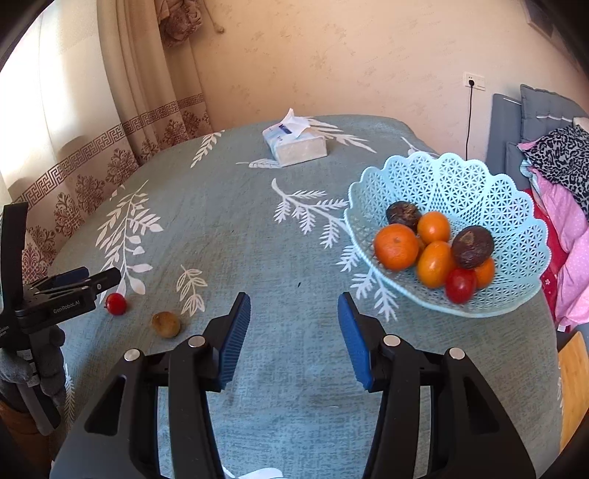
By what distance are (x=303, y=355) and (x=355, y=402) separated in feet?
0.180

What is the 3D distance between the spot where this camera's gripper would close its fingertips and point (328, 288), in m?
0.077

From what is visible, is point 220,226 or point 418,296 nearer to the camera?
point 418,296

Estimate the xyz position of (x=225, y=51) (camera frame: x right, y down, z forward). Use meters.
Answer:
(-0.336, -0.969, 0.814)

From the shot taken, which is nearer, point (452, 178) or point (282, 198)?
point (452, 178)

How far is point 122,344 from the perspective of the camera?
0.172 metres

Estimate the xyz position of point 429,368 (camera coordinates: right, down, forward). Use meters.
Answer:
(0.050, 0.046, 0.061)

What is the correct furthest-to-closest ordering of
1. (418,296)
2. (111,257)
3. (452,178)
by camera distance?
(111,257)
(452,178)
(418,296)

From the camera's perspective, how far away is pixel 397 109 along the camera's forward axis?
37.91 inches

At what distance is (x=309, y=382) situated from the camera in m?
0.140

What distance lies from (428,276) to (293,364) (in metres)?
0.129

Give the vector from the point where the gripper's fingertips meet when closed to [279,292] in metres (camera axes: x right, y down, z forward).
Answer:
(-0.012, 0.010, 0.076)

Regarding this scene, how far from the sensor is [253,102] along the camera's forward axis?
1012mm

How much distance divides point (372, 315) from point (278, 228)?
15.0 centimetres

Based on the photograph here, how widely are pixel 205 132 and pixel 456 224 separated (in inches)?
47.64

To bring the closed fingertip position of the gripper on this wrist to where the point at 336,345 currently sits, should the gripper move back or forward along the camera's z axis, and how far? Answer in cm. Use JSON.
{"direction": "forward", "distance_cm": 3.0}

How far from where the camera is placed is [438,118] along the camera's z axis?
3.095 ft

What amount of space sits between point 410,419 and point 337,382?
0.365 ft

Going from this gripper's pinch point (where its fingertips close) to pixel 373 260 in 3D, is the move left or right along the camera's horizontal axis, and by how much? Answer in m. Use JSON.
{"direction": "right", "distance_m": 0.062}

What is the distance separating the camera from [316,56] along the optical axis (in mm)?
830

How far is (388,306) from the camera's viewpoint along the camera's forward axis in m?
0.175

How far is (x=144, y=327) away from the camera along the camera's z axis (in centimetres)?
19.0

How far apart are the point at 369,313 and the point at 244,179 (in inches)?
11.62

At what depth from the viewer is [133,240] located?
308 millimetres

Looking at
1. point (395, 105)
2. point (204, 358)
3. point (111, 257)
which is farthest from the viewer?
point (395, 105)

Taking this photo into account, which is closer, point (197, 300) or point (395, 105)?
point (197, 300)

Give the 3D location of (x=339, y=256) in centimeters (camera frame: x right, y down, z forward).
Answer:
(4.9, 1.4, 22.5)
